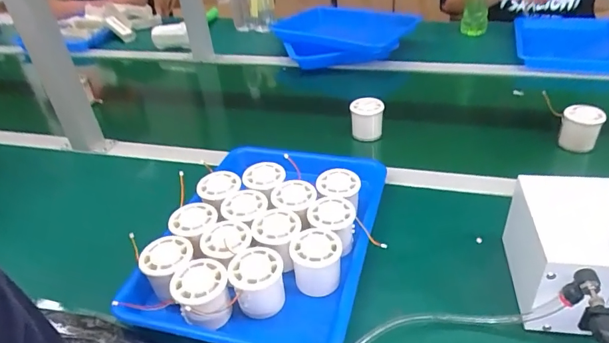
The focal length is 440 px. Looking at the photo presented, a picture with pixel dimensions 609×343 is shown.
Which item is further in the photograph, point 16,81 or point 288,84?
point 16,81

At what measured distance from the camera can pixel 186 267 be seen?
1.533 ft

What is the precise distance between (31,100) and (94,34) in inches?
19.25

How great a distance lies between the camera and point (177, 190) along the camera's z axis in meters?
0.72

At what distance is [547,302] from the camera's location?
15.60 inches

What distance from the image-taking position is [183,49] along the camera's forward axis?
117.9 cm

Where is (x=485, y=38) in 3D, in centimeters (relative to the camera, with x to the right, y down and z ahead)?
(47.3, -34.9, 113.1)

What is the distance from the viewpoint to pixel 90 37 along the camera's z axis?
1.34 metres

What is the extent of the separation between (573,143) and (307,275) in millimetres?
495

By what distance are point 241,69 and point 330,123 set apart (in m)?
0.66

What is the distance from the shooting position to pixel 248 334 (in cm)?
44.4

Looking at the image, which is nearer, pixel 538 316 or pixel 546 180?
pixel 538 316

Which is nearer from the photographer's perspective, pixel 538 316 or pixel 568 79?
pixel 538 316

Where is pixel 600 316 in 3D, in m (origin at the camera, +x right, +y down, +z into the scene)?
(0.271, 0.133, 0.387)

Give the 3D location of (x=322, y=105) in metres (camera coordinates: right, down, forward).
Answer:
(0.042, -0.151, 1.003)

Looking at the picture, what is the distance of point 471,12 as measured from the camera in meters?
1.04

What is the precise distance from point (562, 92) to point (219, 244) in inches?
29.61

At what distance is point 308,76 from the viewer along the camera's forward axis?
1026 millimetres

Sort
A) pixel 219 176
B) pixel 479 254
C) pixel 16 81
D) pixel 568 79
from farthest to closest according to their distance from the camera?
1. pixel 16 81
2. pixel 568 79
3. pixel 219 176
4. pixel 479 254

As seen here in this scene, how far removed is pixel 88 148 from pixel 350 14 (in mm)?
740

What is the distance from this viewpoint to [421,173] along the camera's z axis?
0.65 m

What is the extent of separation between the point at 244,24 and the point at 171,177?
0.77 m

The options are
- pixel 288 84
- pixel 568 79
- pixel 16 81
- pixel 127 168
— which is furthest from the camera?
pixel 16 81
